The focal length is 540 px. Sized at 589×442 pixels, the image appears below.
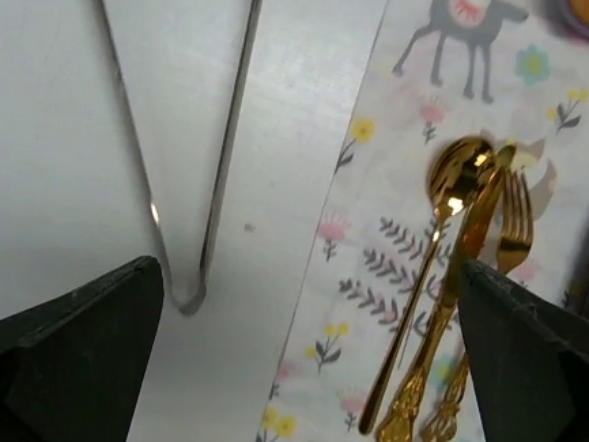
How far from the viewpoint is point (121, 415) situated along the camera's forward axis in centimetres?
12.7

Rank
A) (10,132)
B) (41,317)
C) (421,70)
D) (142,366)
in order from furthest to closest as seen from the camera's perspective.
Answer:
(421,70) → (10,132) → (142,366) → (41,317)

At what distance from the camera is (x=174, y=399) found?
1.105 feet

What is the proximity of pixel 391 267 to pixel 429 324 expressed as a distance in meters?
0.049

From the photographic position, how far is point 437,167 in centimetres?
33.5

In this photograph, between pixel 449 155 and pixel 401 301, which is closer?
pixel 449 155

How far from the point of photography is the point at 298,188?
1.089 feet

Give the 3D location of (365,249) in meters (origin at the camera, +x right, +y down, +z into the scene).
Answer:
(0.046, 0.018, 0.343)

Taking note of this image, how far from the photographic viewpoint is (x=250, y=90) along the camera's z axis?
1.050ft

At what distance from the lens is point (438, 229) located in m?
0.348

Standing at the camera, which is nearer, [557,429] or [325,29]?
[557,429]

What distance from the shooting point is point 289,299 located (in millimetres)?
340

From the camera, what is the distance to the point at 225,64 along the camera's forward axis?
0.316 metres

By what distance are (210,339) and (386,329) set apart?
0.376 feet

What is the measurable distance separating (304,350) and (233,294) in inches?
2.32

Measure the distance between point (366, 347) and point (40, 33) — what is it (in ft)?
0.886

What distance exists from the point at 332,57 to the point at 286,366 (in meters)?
0.196

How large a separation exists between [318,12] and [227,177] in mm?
114

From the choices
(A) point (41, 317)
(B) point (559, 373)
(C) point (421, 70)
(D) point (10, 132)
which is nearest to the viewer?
(B) point (559, 373)

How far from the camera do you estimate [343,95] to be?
329 mm

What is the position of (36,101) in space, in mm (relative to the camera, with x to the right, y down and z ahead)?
(-143, -67, 303)

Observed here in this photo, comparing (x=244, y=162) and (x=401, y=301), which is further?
(x=401, y=301)

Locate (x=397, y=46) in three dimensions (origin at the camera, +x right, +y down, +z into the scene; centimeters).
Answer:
(6.5, -10.9, 33.0)
